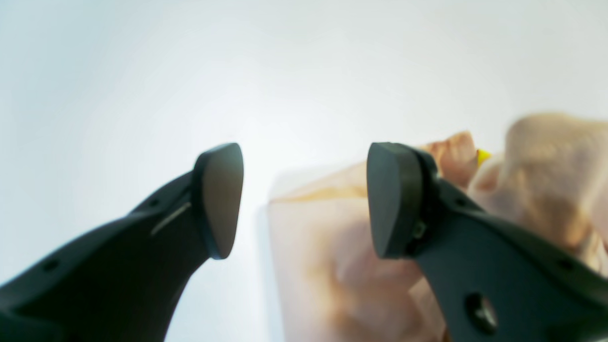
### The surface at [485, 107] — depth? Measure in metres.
0.275 metres

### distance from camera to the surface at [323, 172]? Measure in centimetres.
24.5 centimetres

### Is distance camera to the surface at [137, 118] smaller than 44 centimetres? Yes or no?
yes

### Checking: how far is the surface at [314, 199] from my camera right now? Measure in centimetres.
23.7 centimetres

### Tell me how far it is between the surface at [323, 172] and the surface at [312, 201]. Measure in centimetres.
2.9 centimetres

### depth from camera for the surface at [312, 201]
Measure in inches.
9.3 inches

